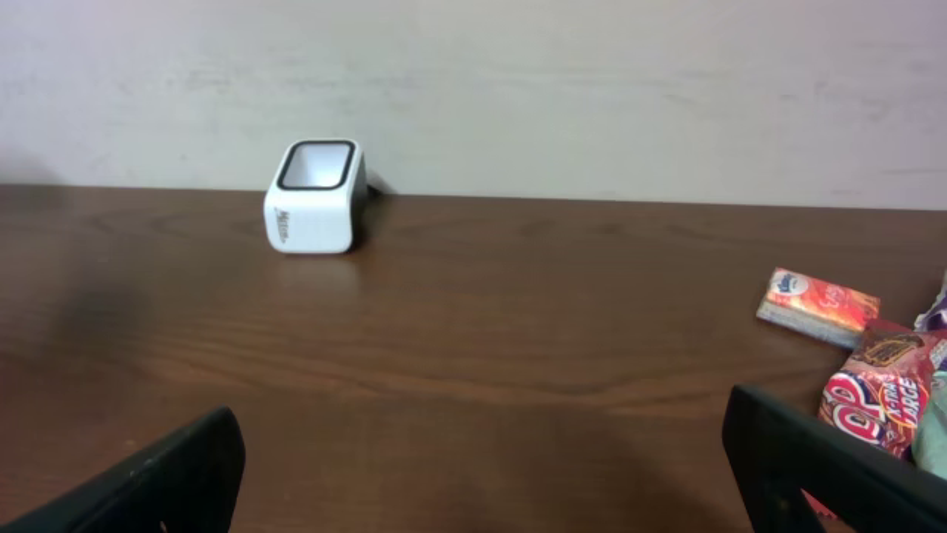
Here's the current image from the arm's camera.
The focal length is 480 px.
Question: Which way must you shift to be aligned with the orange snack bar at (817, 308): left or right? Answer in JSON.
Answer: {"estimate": "right"}

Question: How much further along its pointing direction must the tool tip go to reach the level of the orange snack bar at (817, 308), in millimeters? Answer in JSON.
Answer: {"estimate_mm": 245}

